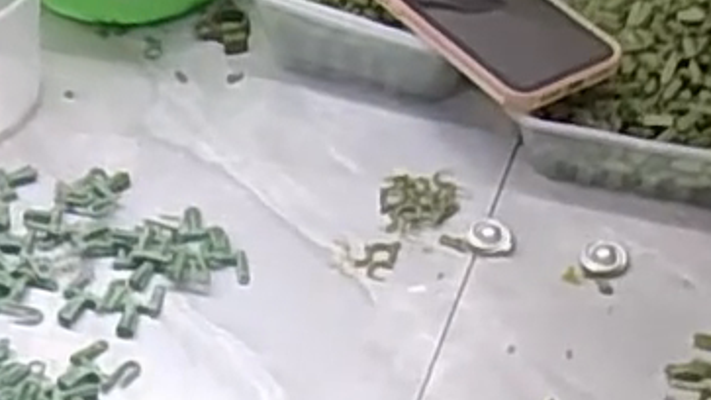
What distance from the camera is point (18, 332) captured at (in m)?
0.543

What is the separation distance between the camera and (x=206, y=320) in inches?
21.82

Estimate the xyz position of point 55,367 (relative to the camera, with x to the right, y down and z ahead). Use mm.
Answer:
(-139, 78, 524)

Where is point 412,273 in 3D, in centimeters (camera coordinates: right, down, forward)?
(2.8, 3.7, 58.0)

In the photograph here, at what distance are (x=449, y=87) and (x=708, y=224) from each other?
0.165 m

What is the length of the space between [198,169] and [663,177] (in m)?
0.250

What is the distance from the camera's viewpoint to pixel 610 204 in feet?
2.061

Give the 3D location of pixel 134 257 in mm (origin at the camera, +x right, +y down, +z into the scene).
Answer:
(-113, 30, 580)

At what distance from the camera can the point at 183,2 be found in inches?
29.55

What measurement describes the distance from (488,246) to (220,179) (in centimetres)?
15.1

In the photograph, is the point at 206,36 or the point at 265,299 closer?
the point at 265,299

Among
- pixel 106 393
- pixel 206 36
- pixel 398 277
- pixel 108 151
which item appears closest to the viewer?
pixel 106 393

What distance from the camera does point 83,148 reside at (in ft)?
2.131

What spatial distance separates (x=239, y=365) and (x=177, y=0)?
304 millimetres

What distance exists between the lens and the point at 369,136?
661 mm

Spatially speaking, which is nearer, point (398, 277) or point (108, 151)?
point (398, 277)

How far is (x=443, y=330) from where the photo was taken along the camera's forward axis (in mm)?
551

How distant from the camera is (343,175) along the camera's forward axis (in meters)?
0.633

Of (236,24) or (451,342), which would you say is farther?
(236,24)

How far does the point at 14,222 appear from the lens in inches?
23.59

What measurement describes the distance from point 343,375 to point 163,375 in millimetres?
84

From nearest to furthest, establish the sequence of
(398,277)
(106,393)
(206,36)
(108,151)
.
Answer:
(106,393), (398,277), (108,151), (206,36)

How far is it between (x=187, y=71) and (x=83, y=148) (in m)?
0.092
